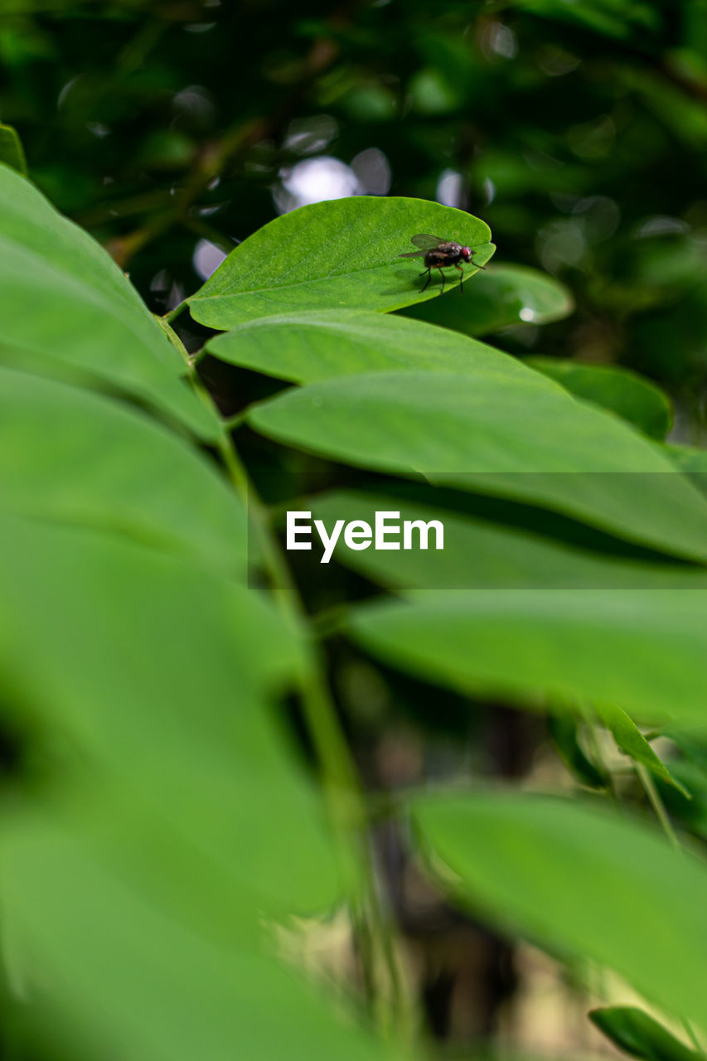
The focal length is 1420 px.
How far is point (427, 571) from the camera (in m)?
0.106
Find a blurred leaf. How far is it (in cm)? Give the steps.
Location: (354, 345)
Edges: (210, 341), (519, 364)
Apparent size = √((519 − 210)² + (364 − 341)²) = 310 px
True size ≈ 2.7 cm
Distance from the camera = focal length × true size ÷ apparent size = 1420 × 2.7 ÷ 310 = 12.4 cm
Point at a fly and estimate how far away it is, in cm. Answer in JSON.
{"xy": [439, 256], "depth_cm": 14.7}
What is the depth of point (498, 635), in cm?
9.2
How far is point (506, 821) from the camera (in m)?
0.090
